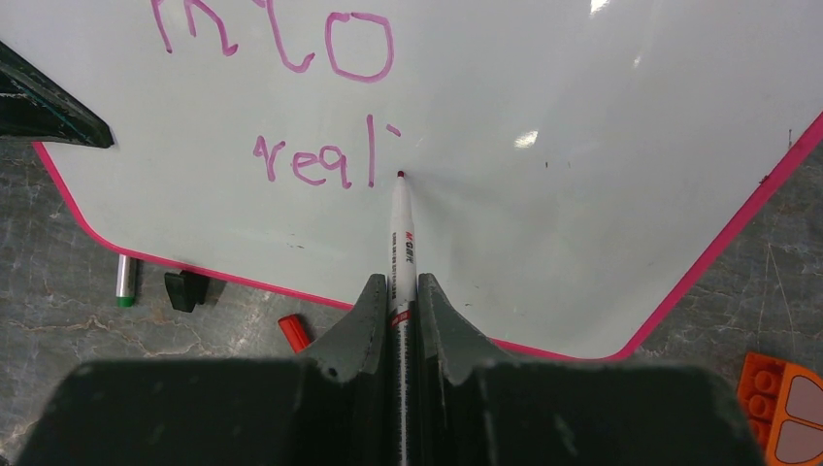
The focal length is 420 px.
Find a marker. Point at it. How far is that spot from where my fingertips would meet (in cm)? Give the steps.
Where the fingertips would meet: at (405, 283), depth ≈ 14.9 cm
Marker: at (127, 264), depth ≈ 28.8 cm
Ahead = object depth - fingertip depth = 28.8 - 14.9 = 13.9 cm
Right of the fingertips ≈ -19.4 cm
Down from the fingertips ≈ 0.3 cm
Straight-line distance = √(ahead² + right² + down²) = √(13.9² + (-19.4)² + 0.3²) = 23.9 cm
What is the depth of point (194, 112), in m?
0.192
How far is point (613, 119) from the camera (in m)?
0.157
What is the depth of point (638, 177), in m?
0.170
